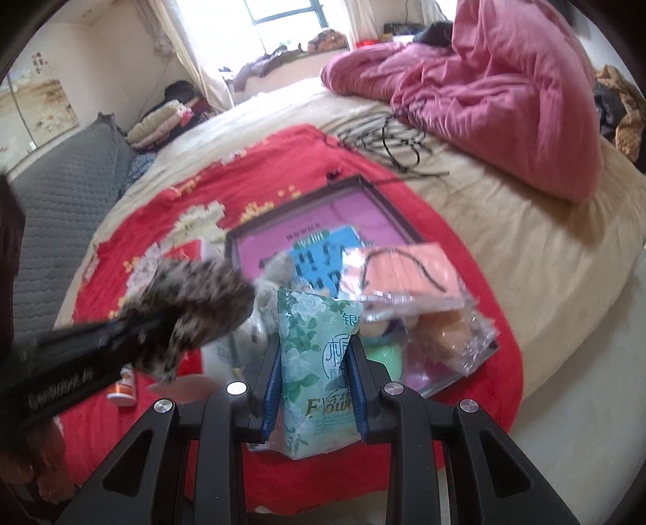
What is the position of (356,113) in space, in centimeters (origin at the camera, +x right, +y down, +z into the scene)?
(11.9, -49.7, 63.8)

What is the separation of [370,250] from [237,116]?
1388 millimetres

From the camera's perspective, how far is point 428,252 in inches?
8.21

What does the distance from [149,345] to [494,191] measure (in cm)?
44.6

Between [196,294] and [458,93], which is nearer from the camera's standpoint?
[196,294]

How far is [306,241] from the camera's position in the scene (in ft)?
1.102

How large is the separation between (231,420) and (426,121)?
582 millimetres

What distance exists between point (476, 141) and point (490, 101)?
3.28 inches

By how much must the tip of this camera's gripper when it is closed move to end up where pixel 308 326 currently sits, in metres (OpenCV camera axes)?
(-0.005, -0.015, -0.024)

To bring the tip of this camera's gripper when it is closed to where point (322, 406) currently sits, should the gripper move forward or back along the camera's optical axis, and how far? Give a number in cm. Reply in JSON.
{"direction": "back", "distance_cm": 3.2}

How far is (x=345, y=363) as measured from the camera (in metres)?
0.105

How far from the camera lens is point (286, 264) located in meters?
0.246

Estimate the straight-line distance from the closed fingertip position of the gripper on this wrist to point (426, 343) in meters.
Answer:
0.099

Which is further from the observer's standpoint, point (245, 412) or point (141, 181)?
point (141, 181)

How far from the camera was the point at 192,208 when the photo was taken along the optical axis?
52.3 cm

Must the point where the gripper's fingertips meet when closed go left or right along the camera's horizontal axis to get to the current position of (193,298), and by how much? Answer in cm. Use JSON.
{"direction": "left", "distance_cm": 6.9}

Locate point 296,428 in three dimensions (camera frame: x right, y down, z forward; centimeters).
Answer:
(-0.9, 6.5, 9.2)

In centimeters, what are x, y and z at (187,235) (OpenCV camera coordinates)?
(-27.0, -8.6, 46.2)

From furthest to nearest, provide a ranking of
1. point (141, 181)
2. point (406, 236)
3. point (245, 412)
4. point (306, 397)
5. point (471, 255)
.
point (141, 181)
point (406, 236)
point (471, 255)
point (306, 397)
point (245, 412)

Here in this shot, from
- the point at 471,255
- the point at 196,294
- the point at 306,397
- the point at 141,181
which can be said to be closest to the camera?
the point at 306,397

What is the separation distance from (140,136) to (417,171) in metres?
2.015

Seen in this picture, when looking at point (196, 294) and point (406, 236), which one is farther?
point (406, 236)

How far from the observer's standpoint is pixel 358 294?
0.185 metres

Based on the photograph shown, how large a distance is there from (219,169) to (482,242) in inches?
24.93

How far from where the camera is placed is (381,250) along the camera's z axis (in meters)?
0.217

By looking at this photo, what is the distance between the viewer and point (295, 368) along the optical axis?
98 mm

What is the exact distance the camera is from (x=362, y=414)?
71 millimetres
